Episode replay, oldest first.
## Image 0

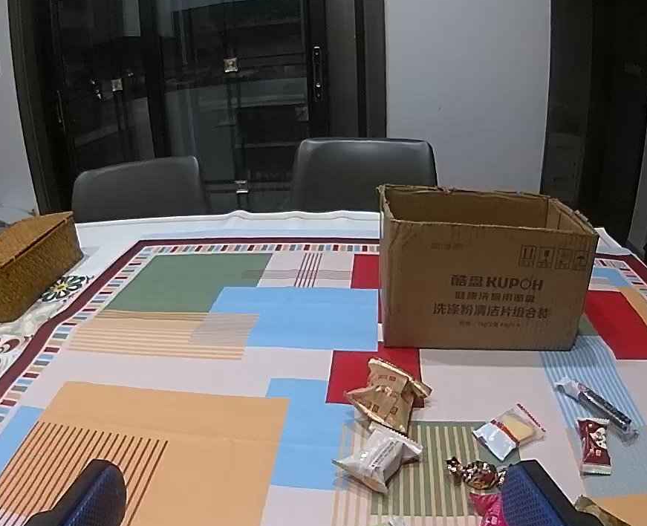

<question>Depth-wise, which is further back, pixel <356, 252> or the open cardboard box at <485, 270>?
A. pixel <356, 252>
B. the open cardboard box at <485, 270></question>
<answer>A</answer>
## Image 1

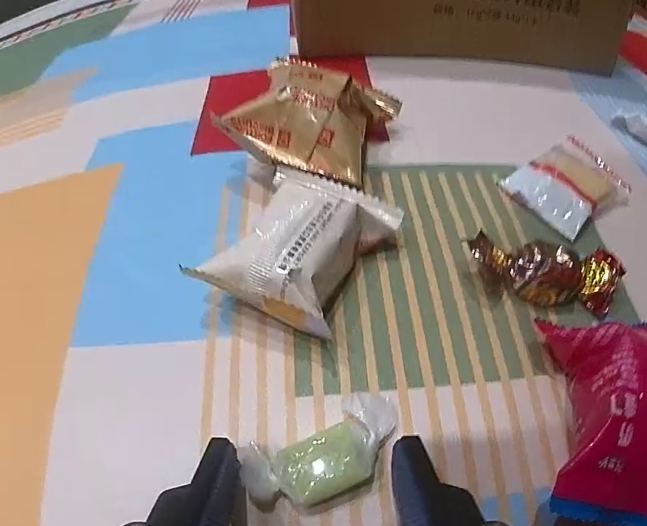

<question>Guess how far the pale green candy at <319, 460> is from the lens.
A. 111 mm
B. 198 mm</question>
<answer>A</answer>
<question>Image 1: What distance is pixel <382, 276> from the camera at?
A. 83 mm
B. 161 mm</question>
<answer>B</answer>
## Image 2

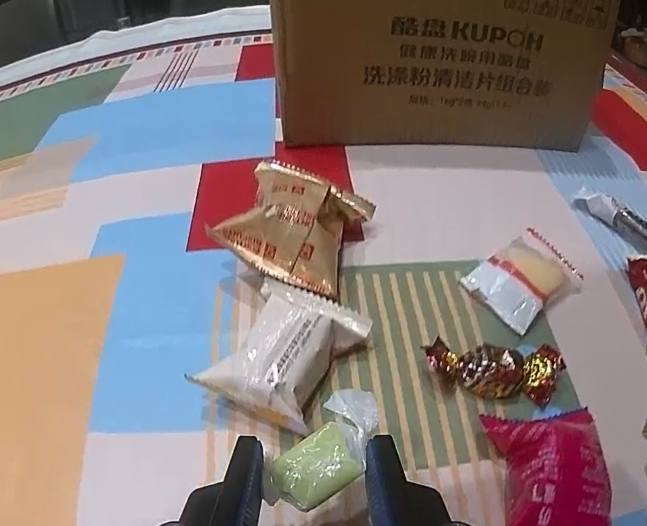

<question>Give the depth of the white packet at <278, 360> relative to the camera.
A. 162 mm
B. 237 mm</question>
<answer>A</answer>
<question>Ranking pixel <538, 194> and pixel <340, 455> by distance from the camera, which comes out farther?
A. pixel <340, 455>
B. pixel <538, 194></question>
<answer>B</answer>
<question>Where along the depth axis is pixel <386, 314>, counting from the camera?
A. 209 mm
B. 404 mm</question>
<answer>A</answer>
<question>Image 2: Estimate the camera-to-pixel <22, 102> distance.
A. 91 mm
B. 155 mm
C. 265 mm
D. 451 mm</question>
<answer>D</answer>
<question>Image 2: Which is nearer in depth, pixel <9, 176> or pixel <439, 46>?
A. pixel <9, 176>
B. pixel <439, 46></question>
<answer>B</answer>
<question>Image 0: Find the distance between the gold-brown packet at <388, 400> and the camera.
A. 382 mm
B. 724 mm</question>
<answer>A</answer>
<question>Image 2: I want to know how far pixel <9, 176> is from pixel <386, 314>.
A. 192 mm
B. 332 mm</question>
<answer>B</answer>
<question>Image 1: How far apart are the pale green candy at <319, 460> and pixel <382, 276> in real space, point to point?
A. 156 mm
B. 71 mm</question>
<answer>B</answer>
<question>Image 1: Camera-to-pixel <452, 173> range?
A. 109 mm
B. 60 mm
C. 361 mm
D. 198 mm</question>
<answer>D</answer>
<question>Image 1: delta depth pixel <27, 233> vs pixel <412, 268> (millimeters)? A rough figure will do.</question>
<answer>25 mm</answer>
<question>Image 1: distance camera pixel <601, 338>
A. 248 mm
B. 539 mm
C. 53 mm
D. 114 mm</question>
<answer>D</answer>
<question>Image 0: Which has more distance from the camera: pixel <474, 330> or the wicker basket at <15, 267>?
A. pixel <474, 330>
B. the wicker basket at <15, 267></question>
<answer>B</answer>
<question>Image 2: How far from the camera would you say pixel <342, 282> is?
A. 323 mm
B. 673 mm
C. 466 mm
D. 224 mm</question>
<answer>D</answer>
